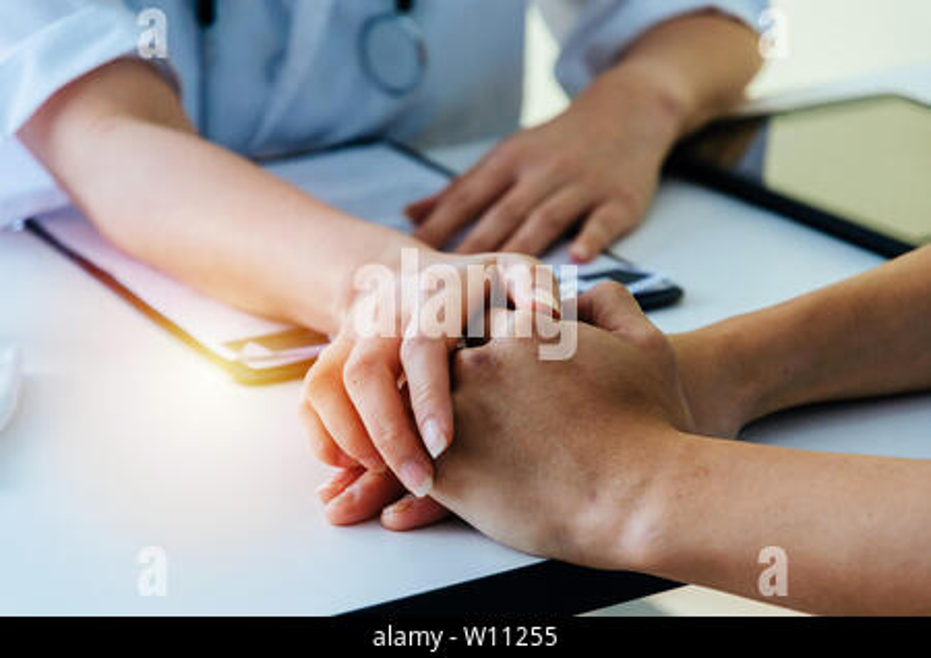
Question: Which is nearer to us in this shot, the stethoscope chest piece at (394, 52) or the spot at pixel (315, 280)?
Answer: Closer: the spot at pixel (315, 280)

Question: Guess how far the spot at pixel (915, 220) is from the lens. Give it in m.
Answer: 0.796 m from the camera.

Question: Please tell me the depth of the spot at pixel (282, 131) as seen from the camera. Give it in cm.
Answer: I'd say 98.9 cm.

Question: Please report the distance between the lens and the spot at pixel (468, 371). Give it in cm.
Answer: Around 62.4 cm.

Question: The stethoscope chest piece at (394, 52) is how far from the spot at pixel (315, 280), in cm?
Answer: Around 30.9 cm.

